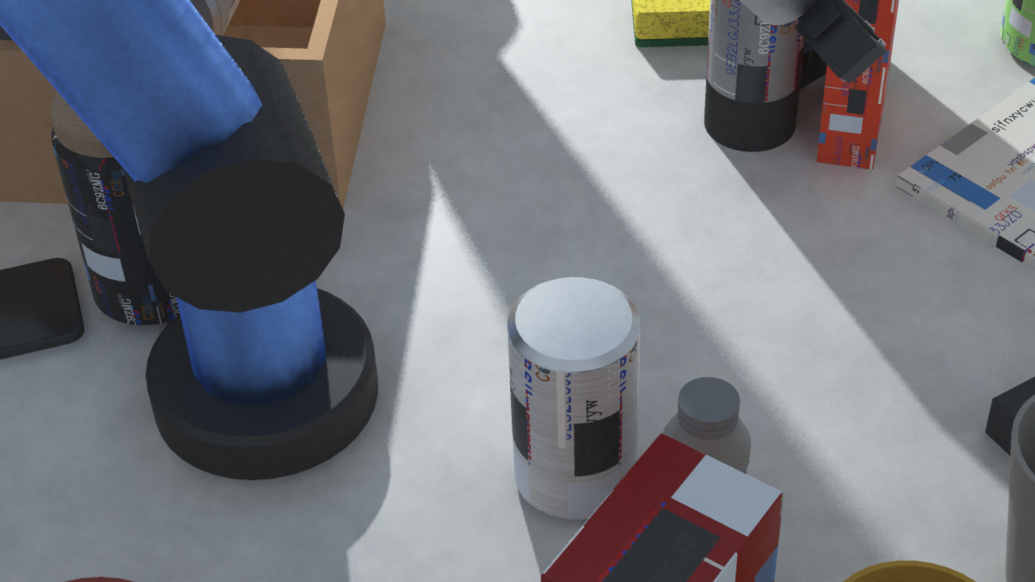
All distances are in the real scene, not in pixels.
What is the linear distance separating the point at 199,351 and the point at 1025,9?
596 mm

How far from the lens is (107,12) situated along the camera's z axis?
0.804 meters

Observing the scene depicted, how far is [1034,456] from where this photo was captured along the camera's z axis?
915 millimetres

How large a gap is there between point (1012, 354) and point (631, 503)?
367 millimetres

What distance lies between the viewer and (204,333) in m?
0.965

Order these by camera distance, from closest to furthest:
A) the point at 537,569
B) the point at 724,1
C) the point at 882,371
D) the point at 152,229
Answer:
1. the point at 152,229
2. the point at 537,569
3. the point at 882,371
4. the point at 724,1

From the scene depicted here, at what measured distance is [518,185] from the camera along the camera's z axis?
3.841 ft

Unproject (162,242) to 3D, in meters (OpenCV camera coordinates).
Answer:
(-0.169, -0.023, 0.877)

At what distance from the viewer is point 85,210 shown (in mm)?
1027

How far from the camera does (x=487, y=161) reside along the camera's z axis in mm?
1189

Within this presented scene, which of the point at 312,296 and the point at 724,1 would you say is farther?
the point at 724,1

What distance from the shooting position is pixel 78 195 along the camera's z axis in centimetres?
102.0

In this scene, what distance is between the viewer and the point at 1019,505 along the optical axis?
880 mm

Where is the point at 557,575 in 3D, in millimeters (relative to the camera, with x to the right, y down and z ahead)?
(16, 116, 750)

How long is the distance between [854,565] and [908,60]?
0.433 m

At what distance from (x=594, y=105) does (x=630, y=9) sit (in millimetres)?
111

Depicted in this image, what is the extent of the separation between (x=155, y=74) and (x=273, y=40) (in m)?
0.457

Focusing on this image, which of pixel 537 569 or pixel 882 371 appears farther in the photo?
pixel 882 371

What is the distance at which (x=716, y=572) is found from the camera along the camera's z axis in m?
0.749

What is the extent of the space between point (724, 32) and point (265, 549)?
0.426 m

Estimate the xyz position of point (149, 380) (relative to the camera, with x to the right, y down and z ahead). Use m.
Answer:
(-0.202, 0.049, 1.013)

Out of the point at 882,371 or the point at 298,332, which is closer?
the point at 298,332

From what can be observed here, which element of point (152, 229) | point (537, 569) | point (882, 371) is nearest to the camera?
point (152, 229)
